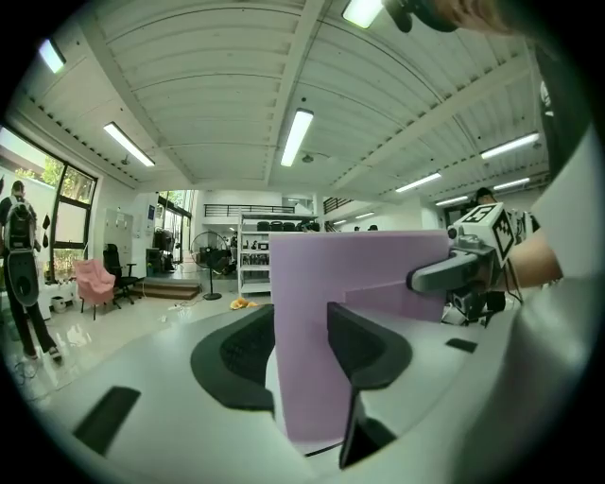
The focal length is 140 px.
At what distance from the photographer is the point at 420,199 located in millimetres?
4075

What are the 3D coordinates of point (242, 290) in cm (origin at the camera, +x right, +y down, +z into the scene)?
(-122.8, 115.4, 282.2)

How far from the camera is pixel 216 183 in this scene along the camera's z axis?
3.255 m

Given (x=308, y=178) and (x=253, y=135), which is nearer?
(x=253, y=135)

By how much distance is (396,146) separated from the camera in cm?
190.5

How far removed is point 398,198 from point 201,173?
20.111 ft

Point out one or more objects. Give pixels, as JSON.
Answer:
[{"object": "folder", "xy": [379, 269]}]

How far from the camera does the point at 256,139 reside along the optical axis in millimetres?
2057

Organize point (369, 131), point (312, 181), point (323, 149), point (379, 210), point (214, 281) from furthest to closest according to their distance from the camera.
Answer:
point (379, 210) → point (312, 181) → point (214, 281) → point (323, 149) → point (369, 131)

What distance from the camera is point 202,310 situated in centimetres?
204.0

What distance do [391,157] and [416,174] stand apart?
4.110 feet

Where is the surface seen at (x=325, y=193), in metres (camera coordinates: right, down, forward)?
(0.753, -1.279, 4.034)

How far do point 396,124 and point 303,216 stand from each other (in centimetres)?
264.6

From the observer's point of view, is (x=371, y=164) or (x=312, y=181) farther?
(x=312, y=181)

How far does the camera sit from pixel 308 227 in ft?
11.034

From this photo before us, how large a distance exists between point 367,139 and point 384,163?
37.61 inches

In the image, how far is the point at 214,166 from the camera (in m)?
2.708

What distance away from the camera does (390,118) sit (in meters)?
1.517
